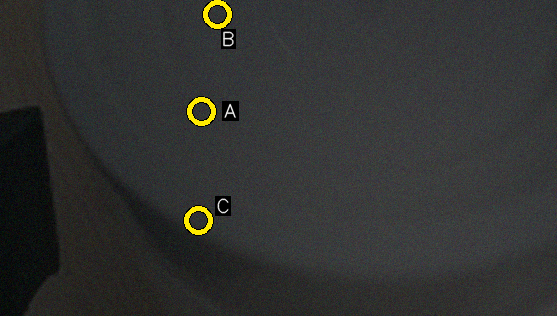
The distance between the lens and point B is 103 millimetres.
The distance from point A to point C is 19 millimetres.
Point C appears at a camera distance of 81 millimetres.
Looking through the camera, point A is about 94 millimetres away.
